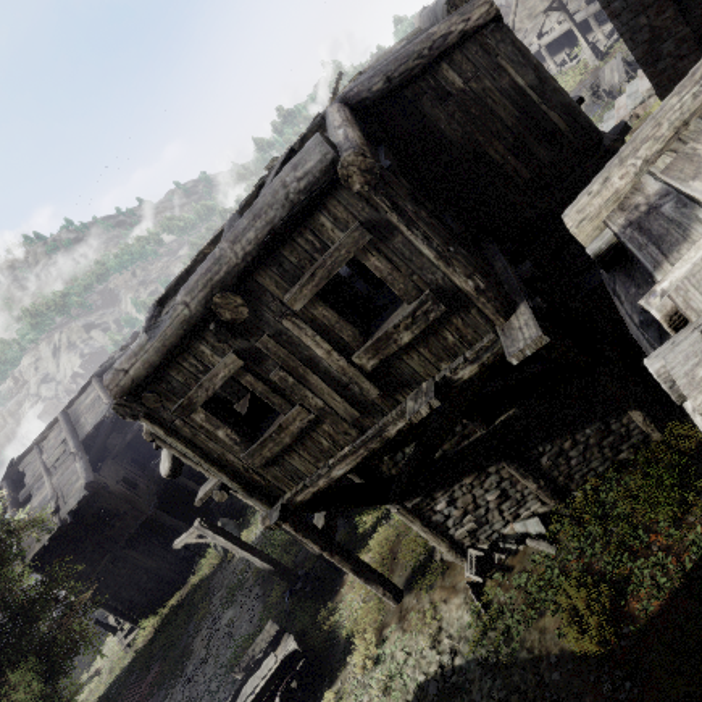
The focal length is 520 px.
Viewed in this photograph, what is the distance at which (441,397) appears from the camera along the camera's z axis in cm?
668

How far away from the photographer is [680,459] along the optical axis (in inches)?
334

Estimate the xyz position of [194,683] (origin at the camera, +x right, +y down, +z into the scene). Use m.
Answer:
(-5.37, 11.60, 18.86)

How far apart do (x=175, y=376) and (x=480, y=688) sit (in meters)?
7.44

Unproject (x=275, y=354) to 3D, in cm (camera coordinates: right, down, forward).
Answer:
(-94, 3, 674)

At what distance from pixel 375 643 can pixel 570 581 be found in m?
5.51

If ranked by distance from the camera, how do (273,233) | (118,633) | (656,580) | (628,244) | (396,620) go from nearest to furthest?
(628,244) → (273,233) → (656,580) → (396,620) → (118,633)

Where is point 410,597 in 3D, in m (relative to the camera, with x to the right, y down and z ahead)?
(1.47, 5.85, 12.29)

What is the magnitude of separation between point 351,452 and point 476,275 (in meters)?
3.10

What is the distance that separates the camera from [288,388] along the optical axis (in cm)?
695

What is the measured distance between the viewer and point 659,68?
1312 centimetres

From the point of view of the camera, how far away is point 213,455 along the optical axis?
767cm

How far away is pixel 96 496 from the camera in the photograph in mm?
25799

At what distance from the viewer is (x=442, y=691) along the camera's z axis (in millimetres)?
9425

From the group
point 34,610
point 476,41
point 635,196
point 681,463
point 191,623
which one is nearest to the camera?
point 635,196

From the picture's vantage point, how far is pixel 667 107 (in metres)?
3.20

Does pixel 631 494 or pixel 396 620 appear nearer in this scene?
pixel 631 494

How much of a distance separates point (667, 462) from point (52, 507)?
26314 millimetres

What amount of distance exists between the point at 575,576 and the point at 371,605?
6113 millimetres

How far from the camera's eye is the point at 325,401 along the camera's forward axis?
7.01 metres

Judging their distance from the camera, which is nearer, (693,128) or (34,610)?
(693,128)

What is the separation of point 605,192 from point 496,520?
8.81m

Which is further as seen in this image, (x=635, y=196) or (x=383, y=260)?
(x=383, y=260)
